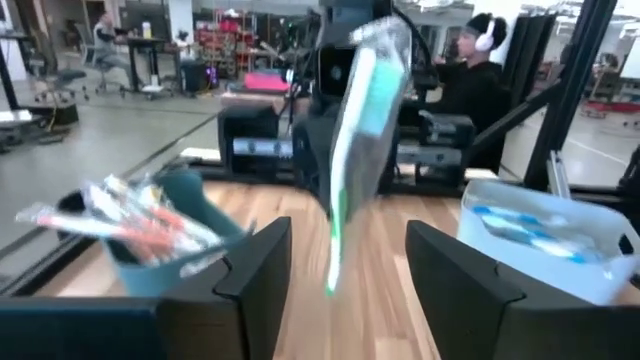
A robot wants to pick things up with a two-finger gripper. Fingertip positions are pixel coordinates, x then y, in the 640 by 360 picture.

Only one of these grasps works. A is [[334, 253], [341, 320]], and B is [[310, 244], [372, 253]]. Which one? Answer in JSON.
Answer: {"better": "A", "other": "misses"}

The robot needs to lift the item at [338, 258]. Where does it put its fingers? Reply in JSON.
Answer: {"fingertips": [[308, 272], [363, 280]]}

